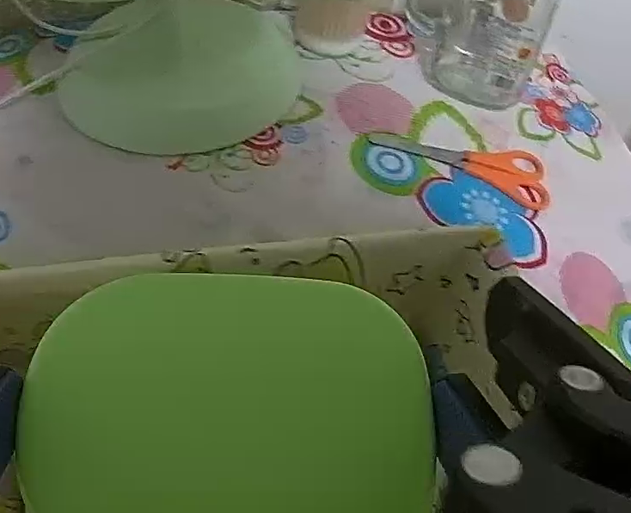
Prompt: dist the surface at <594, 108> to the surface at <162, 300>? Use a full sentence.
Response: The surface at <162, 300> lies at a distance from the surface at <594, 108> of about 432 mm.

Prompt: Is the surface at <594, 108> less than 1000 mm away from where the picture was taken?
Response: Yes.

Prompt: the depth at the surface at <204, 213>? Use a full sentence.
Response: From the viewpoint of this photo, the surface at <204, 213> is 285 mm away.

